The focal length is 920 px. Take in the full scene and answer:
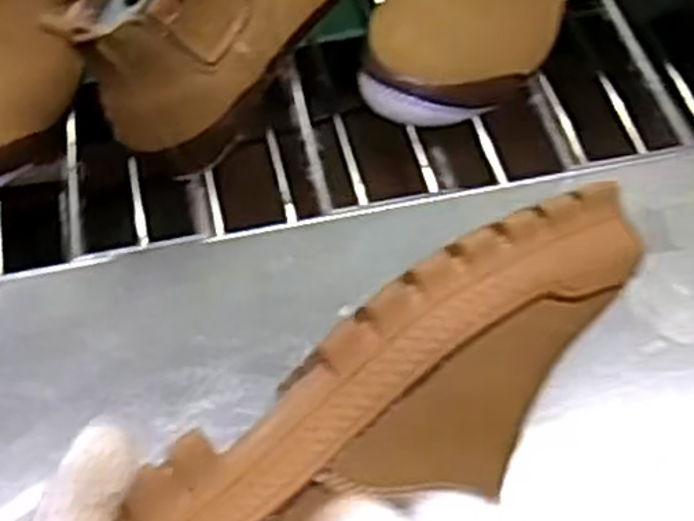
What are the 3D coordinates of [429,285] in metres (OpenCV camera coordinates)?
(0.028, 0.008, 0.340)

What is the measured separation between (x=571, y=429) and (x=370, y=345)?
0.14 meters

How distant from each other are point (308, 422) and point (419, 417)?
3.9cm

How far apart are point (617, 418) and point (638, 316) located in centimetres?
5.3

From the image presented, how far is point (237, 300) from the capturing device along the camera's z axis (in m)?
0.46

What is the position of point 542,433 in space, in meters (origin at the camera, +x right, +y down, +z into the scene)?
(0.083, 0.075, 0.432)

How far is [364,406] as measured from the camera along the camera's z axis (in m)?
0.33

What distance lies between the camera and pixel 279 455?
0.33 m

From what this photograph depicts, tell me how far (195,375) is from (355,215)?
12.2cm

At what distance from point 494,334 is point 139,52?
0.23 metres

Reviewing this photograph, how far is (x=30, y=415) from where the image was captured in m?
0.42

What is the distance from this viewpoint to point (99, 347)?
1.444 feet

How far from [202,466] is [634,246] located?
0.19 meters

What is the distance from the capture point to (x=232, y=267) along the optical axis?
0.47 metres

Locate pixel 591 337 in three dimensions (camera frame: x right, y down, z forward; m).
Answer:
(0.111, 0.034, 0.457)

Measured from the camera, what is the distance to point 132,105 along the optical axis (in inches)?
18.55

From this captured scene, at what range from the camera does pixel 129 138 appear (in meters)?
0.49

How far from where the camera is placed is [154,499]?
1.024 ft
